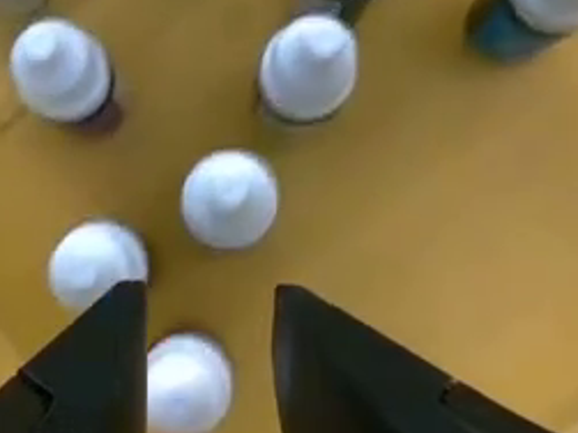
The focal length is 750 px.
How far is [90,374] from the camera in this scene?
0.239 feet

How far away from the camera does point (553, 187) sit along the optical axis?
7.00 inches

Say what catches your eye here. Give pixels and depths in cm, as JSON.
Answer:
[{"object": "little food coloring bottles", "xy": [229, 201], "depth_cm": 13.3}]

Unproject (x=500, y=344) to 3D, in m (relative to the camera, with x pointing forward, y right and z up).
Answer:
(0.174, 0.045, -0.028)

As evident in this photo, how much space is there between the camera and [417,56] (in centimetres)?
17.7

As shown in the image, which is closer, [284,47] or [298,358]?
[298,358]

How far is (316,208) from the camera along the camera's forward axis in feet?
0.567

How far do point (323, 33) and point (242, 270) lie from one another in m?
0.061

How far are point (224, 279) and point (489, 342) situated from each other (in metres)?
0.059

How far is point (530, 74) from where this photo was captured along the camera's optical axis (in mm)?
179

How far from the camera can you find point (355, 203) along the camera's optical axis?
174 millimetres

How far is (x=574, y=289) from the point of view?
17.6 centimetres

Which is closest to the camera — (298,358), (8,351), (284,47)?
(298,358)

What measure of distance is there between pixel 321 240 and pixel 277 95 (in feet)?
0.143

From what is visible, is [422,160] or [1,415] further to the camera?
[422,160]

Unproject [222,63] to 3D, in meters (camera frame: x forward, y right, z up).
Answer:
(0.173, -0.016, 0.036)

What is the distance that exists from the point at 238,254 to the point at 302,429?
8.1cm

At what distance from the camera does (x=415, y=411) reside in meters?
0.073
